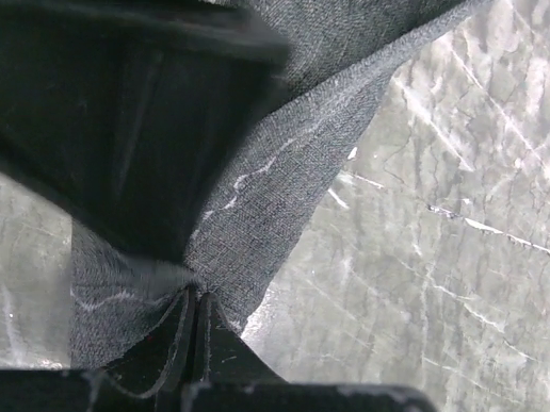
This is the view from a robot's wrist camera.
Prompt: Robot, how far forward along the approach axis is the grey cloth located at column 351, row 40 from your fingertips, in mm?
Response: 84 mm

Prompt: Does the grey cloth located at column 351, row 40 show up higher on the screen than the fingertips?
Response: yes

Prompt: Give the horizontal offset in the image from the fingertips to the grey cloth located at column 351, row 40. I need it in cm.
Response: 5.6 cm right

